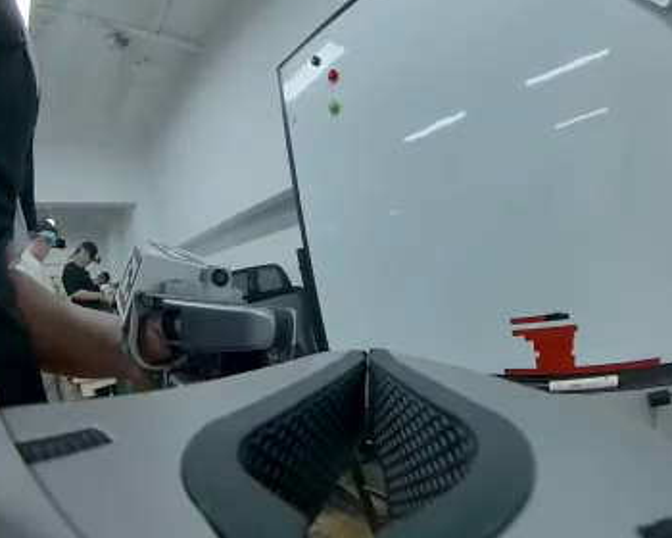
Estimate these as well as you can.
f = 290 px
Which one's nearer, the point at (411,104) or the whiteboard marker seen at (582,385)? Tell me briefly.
That's the whiteboard marker seen at (582,385).
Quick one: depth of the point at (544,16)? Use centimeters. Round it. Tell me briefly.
Roughly 28 cm from the viewpoint.
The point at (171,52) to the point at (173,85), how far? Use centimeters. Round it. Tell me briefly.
Somewhere around 46 cm.
